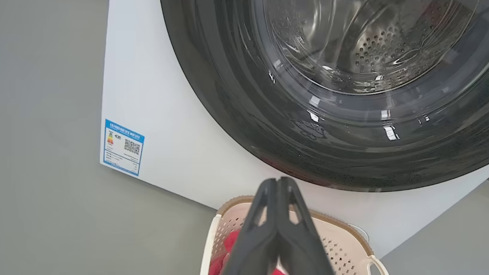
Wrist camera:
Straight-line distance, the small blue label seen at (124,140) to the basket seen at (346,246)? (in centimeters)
Close to 42.2cm.
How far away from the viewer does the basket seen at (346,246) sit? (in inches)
Somewhere near 20.5in.
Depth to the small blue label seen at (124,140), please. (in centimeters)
The small blue label seen at (124,140) sits about 47.6cm away.
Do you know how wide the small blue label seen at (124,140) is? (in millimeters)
Somewhere near 68mm.
